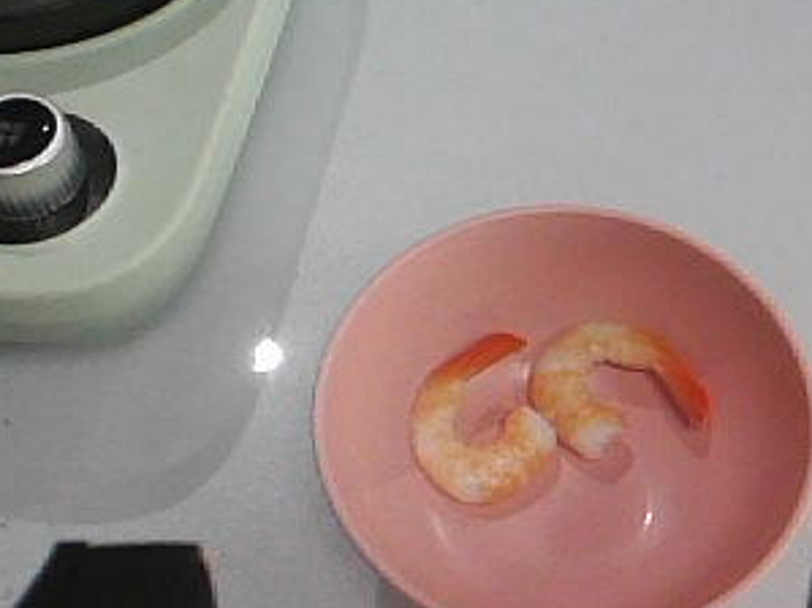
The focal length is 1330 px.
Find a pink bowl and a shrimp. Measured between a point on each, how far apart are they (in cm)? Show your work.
Pink bowl: at (620, 552), depth ≈ 38.3 cm
Shrimp: at (476, 473), depth ≈ 39.1 cm
Gap in the image plane ≈ 4.6 cm
Depth gap = 39.1 − 38.3 = 0.8 cm
Total distance = √(gap in the image plane² + depth gap²) = √(4.6² + 0.8²) = 4.7 cm
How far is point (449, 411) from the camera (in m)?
0.400
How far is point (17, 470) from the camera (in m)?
0.411
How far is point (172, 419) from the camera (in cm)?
42.1
